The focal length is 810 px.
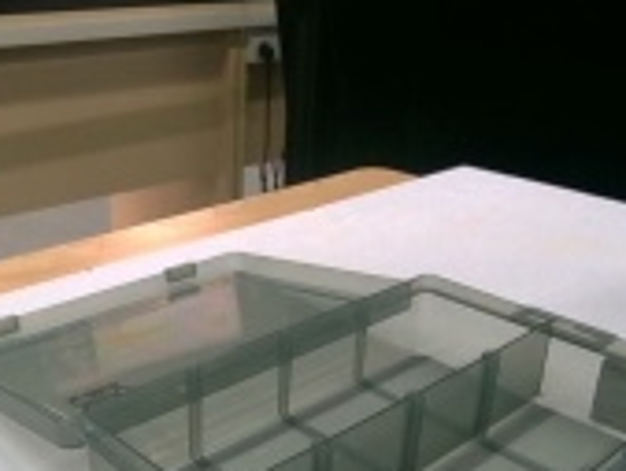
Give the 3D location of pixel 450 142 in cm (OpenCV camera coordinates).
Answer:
(19.3, -13.1, 122.7)

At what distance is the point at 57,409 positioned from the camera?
0.31 metres

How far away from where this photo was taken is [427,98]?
1.25 metres

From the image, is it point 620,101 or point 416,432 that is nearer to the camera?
point 416,432

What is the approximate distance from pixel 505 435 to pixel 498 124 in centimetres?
86.0

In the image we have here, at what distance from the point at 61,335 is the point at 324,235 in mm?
226

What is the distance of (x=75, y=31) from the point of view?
5.353 ft

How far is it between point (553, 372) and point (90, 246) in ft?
1.11

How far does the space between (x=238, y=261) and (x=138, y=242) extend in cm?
11.5

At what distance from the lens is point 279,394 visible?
333 mm

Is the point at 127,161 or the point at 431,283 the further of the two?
the point at 127,161

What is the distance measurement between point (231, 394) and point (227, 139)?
5.556 feet

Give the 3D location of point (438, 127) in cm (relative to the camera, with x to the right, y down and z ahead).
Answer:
(17.9, -15.5, 124.2)

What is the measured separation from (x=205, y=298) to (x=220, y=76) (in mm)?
1521

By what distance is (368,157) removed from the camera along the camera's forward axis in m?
1.39

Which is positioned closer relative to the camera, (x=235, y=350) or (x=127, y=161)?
(x=235, y=350)

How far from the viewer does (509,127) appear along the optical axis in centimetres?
113.3

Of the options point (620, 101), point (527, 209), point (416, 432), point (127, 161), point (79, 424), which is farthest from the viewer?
point (127, 161)

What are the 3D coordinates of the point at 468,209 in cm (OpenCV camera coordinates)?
(11.4, -1.8, 63.3)

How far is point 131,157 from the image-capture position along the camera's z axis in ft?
5.92

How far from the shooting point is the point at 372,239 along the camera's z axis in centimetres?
56.7

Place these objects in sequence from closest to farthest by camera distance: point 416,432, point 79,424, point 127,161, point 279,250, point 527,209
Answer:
1. point 79,424
2. point 416,432
3. point 279,250
4. point 527,209
5. point 127,161

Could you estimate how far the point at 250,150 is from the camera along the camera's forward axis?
2002 mm
